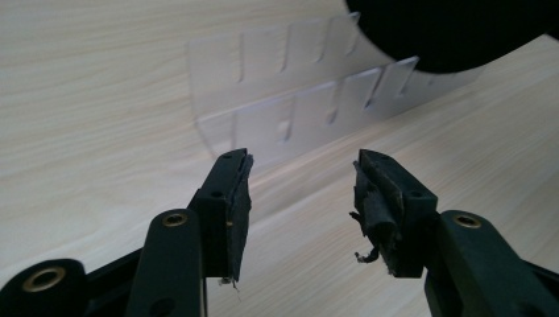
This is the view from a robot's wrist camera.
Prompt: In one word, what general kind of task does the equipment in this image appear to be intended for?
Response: Gripping

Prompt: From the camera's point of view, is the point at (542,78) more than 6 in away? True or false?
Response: True

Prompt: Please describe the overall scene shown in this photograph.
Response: Two black gripper jaws with brass-coloured fasteners extend into view from the bottom of the image, and their padding looks worn. Beyond them, a translucent piece with a row of slots rests on a pale surface with a wood-grain pattern. A dark, rounded shape occupies the upper right.

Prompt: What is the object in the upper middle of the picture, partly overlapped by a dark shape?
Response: A clear, slotted plastic piece

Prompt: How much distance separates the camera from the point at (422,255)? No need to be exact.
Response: 3 in

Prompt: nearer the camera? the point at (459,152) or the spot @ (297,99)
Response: The spot @ (297,99)

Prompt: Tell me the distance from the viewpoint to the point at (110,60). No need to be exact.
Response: 10 in

